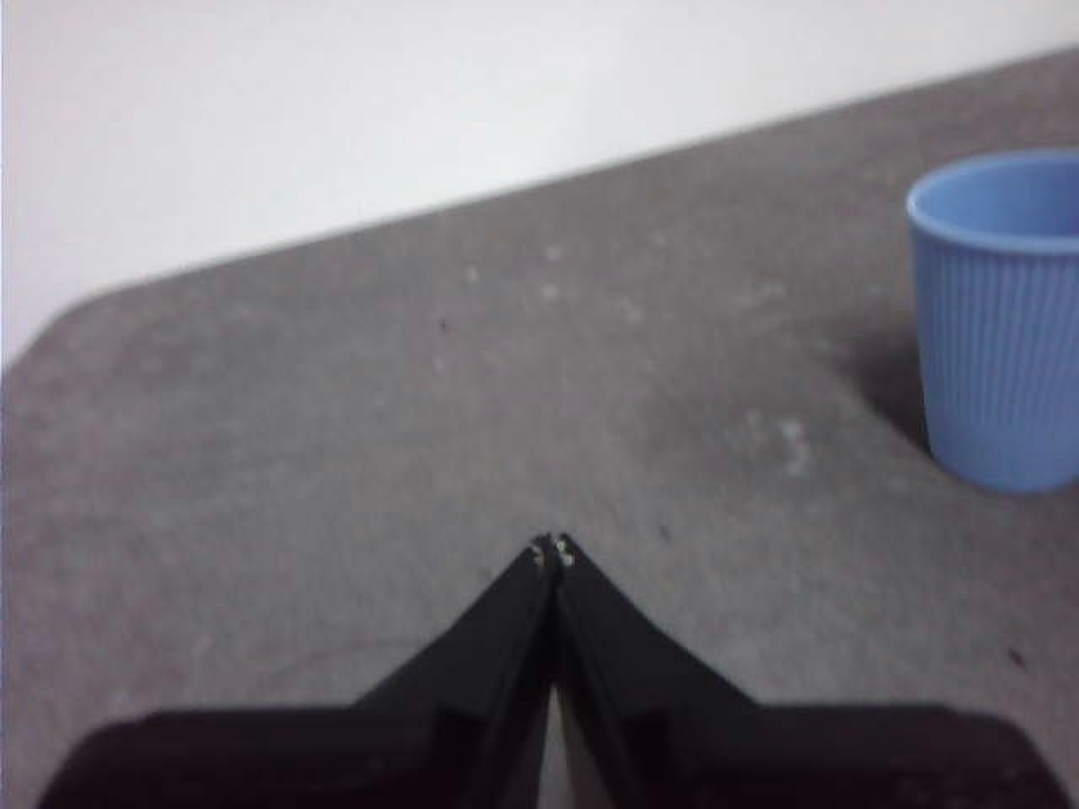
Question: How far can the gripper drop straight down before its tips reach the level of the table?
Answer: 12 cm

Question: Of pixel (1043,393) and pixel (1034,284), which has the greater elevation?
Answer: pixel (1034,284)

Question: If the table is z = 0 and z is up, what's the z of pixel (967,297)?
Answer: 8 cm

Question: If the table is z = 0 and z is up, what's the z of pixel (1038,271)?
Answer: 10 cm

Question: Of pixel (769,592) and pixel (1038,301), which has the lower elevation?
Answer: pixel (769,592)

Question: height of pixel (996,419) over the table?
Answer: 4 cm

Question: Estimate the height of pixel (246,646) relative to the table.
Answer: 0 cm

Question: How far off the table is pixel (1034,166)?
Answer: 10 cm

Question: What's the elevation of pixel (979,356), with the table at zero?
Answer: 6 cm

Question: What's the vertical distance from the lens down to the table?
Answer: 21 cm

